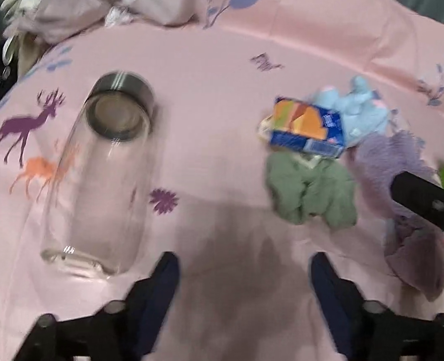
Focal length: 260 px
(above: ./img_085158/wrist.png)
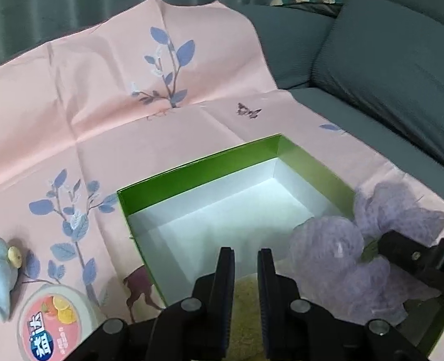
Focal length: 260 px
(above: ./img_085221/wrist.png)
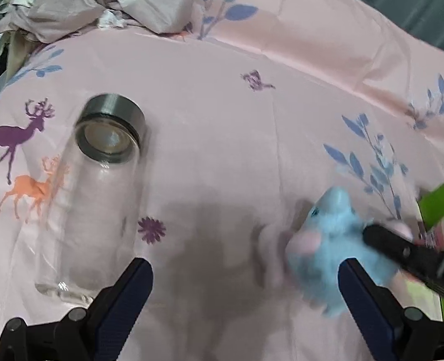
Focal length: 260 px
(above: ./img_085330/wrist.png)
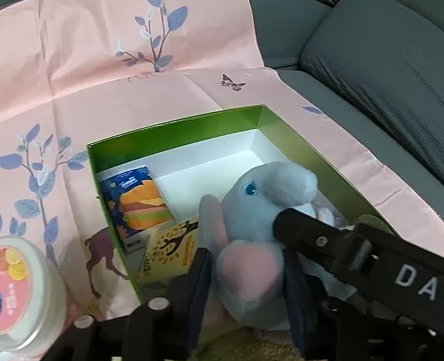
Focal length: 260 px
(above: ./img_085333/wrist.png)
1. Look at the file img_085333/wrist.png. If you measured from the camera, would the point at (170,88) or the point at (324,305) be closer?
point at (324,305)
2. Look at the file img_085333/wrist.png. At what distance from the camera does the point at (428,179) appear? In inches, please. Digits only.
16.6
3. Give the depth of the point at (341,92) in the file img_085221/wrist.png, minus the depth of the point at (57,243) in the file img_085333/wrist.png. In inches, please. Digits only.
15.5
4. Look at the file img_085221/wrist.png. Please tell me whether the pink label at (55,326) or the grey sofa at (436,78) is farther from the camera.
grey sofa
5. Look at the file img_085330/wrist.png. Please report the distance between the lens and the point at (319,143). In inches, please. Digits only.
13.9
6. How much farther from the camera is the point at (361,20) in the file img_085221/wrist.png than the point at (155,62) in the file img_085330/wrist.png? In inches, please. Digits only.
7.6
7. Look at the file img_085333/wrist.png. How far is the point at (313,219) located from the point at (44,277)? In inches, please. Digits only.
5.4
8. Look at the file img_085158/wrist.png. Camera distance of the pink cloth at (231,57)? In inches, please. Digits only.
14.6
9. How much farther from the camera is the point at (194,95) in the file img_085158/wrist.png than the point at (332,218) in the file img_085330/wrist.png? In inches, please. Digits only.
4.6
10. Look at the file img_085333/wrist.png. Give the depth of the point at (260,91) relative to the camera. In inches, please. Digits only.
19.3
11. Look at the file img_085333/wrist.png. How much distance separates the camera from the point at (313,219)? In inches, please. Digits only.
4.6
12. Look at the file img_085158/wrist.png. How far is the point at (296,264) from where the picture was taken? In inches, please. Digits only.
7.9
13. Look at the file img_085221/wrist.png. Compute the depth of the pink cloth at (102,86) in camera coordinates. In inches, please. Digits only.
17.7
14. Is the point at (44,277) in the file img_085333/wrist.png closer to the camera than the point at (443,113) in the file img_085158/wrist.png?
yes
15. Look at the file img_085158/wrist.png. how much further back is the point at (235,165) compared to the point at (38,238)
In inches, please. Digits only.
3.2
